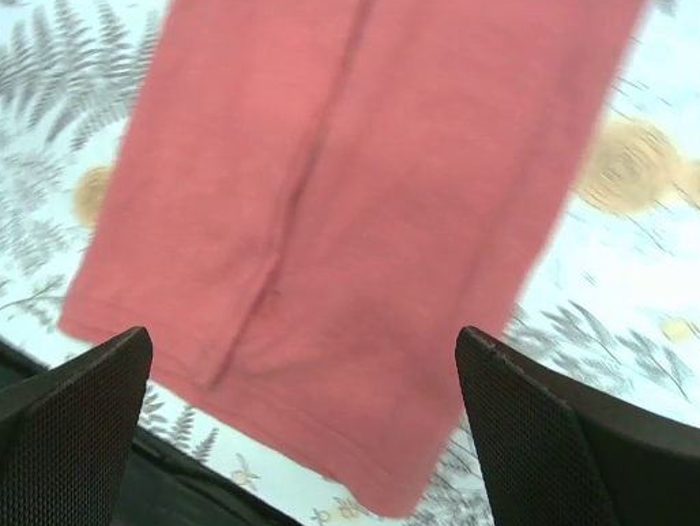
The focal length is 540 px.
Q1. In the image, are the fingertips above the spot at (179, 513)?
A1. Yes.

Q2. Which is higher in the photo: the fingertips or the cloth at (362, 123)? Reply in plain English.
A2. In the photo, the cloth at (362, 123) appears higher than the fingertips.

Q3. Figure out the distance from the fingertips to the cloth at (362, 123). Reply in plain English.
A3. About 17.1 centimeters.

